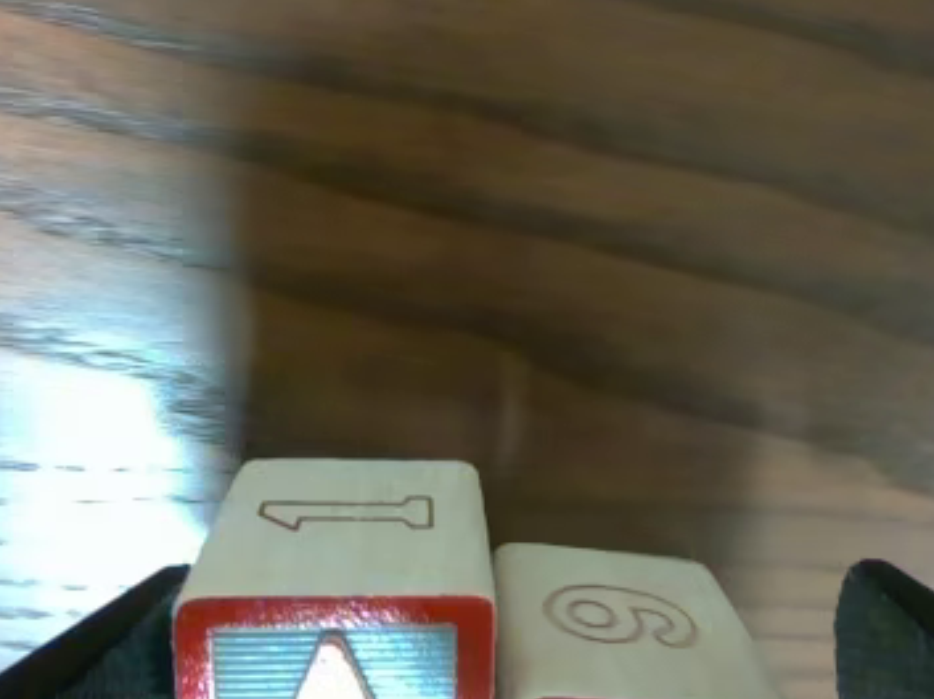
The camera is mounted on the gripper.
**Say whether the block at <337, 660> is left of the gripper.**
yes

